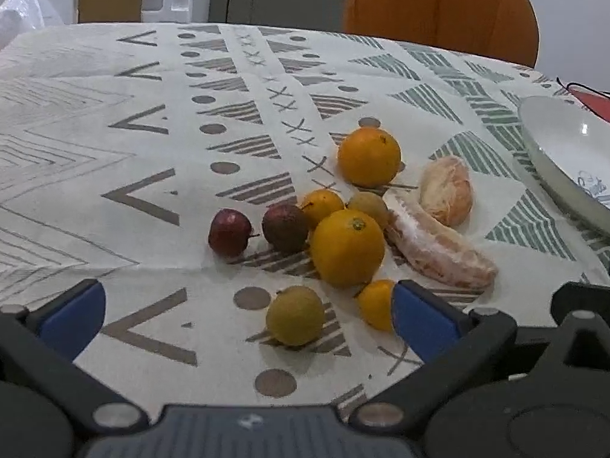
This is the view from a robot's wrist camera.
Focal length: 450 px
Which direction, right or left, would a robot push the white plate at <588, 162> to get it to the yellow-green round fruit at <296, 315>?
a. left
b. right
a. left
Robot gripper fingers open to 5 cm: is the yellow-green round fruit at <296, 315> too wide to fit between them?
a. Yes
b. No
b. No
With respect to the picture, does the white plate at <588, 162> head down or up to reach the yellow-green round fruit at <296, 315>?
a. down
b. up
a. down
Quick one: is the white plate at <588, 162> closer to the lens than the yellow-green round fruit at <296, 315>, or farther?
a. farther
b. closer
a. farther
